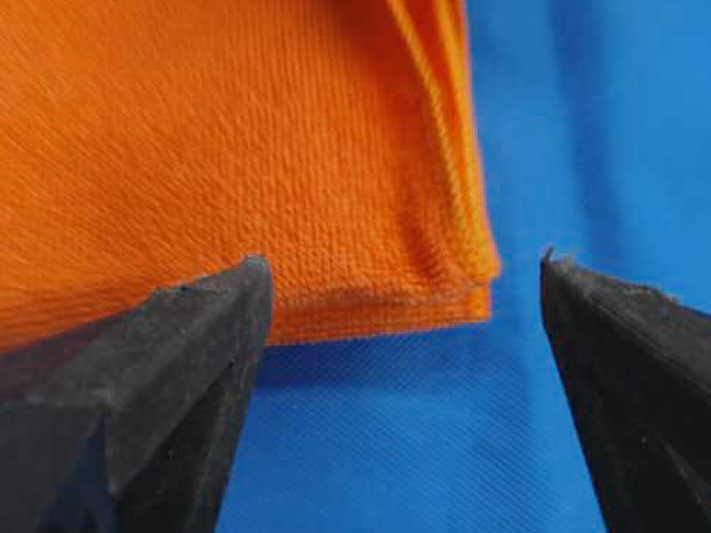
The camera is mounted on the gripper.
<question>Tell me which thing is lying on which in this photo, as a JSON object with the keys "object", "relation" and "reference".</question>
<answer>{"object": "orange cloth", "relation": "on", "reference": "blue cloth"}</answer>
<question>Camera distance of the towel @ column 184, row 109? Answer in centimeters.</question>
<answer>roughly 22.9 centimetres</answer>
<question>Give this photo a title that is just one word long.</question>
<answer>Fabric</answer>
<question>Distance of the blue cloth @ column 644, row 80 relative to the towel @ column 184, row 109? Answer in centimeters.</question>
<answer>roughly 12.1 centimetres</answer>
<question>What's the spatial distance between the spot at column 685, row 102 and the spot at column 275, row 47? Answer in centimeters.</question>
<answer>roughly 10.9 centimetres</answer>
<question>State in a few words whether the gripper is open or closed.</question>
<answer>Open, fingers apart</answer>
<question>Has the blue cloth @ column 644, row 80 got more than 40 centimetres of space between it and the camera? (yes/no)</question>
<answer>no</answer>
